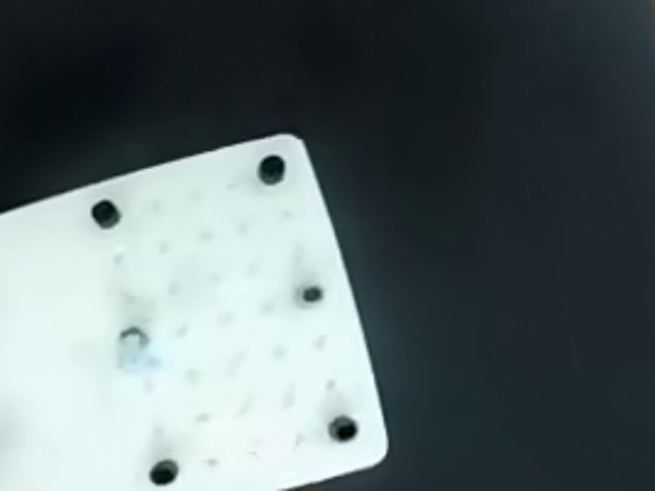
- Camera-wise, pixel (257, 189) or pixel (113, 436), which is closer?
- Pixel (113, 436).
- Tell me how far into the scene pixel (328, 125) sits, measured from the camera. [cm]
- 26.4 centimeters.
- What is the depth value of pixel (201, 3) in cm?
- 27.6 centimeters.
